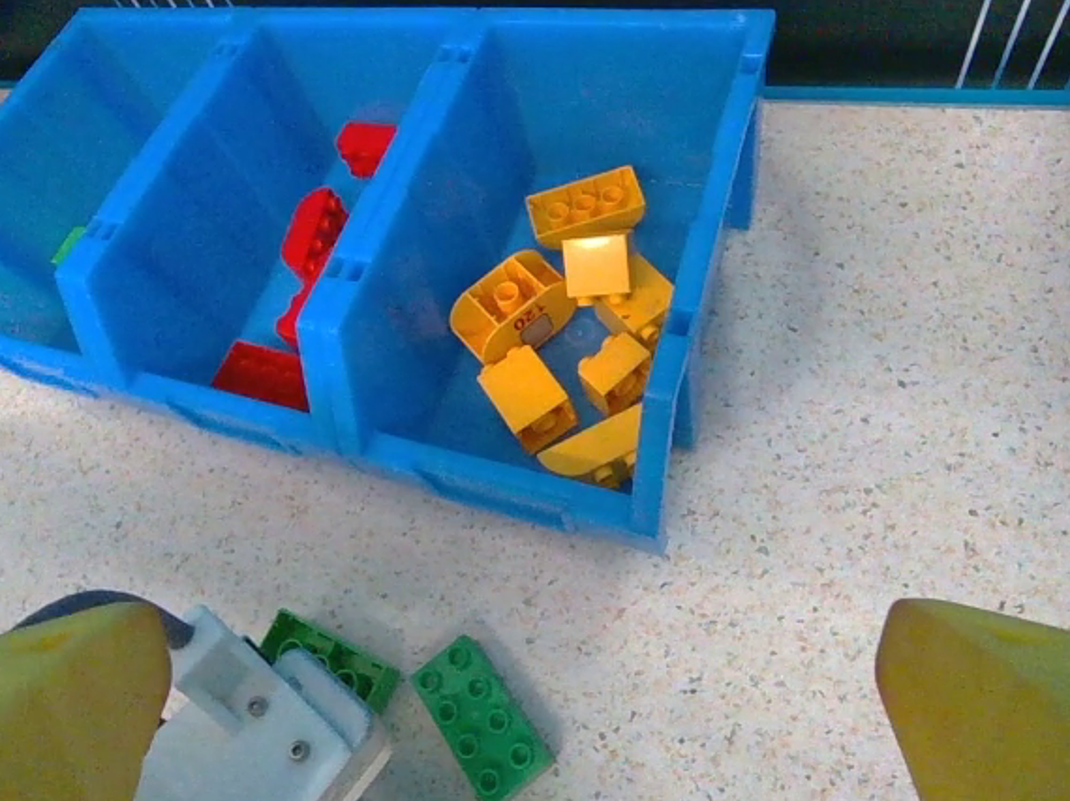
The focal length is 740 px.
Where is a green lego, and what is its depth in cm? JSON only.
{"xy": [496, 745], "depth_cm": 30.4}
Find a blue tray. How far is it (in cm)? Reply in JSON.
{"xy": [171, 134], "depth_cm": 40.2}
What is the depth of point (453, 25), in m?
0.39
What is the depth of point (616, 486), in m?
0.34
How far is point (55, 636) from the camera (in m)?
0.08
